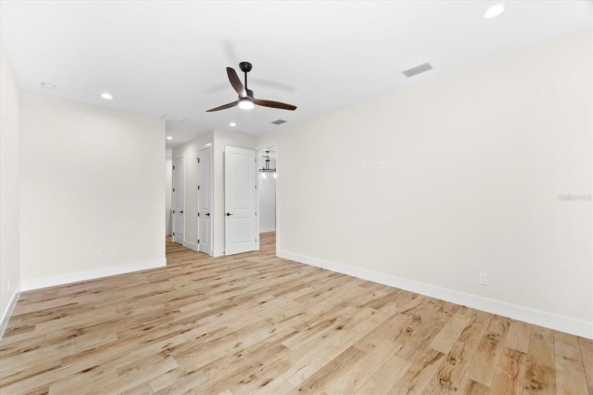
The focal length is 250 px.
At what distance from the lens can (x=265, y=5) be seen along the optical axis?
6.63 ft

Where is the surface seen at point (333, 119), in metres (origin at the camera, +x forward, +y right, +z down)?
(4.49, 0.67, -1.41)

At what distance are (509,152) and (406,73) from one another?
147 cm

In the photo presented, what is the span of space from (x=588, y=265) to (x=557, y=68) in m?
1.91

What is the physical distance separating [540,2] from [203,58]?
10.0ft

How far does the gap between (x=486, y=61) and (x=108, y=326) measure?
16.3 feet

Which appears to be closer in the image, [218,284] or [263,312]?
[263,312]

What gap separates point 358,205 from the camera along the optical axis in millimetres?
4125

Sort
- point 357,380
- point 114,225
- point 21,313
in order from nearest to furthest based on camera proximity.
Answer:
point 357,380, point 21,313, point 114,225

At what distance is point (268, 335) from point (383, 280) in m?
2.10

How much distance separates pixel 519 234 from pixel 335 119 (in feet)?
9.96

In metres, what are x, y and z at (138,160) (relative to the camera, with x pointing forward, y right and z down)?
(4.62, -2.91, -0.69)

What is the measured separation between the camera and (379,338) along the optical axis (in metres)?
2.29

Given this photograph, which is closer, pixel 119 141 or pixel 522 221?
pixel 522 221

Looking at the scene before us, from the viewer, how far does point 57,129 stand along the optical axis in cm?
386

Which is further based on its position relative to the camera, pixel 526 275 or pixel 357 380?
pixel 526 275

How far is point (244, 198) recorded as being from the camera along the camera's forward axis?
5.91 meters

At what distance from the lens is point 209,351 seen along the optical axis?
210 centimetres

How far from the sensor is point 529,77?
2625 mm

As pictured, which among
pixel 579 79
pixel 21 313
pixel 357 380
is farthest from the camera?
pixel 21 313

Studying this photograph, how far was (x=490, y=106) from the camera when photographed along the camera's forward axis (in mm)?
2846

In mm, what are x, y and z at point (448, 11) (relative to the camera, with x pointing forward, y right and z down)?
(2107, 1280, -1568)

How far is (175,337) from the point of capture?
7.54 feet
